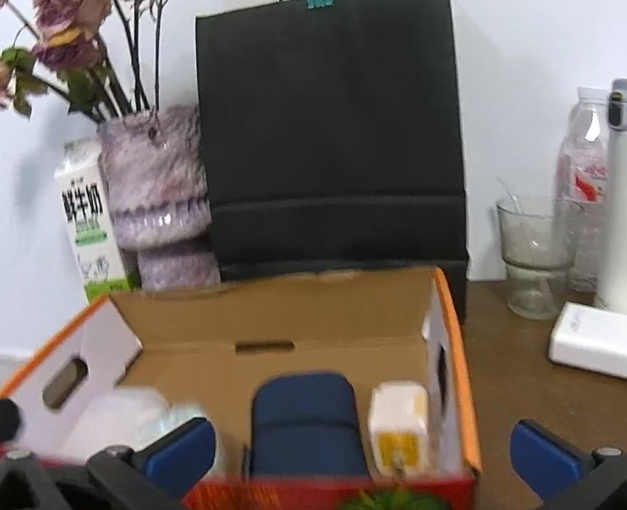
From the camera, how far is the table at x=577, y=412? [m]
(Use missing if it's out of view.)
0.277 m
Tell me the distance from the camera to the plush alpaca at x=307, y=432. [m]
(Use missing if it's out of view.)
missing
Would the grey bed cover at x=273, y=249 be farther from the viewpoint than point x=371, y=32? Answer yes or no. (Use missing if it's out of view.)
missing
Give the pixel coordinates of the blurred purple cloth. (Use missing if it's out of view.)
missing
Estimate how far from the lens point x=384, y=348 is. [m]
0.400 m
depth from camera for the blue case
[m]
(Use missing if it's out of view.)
0.273 m
